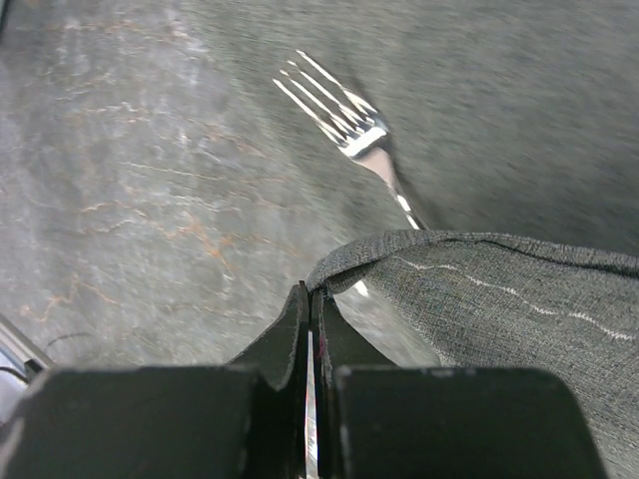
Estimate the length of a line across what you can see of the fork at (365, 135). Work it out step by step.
True size ≈ 2.6 cm
Edges: (345, 155), (383, 119)
Size in the image = √((383 − 345)² + (155 − 119)²) = 52 px
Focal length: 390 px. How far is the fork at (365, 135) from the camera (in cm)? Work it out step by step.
Depth = focal length × true size / size in the image = 390 × 2.6 / 52 = 19.5 cm
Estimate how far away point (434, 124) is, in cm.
17.5
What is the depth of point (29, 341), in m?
0.553
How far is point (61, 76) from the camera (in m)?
0.320
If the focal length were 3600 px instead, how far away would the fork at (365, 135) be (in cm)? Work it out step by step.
Depth = focal length × true size / size in the image = 3600 × 2.6 / 52 = 180.0 cm
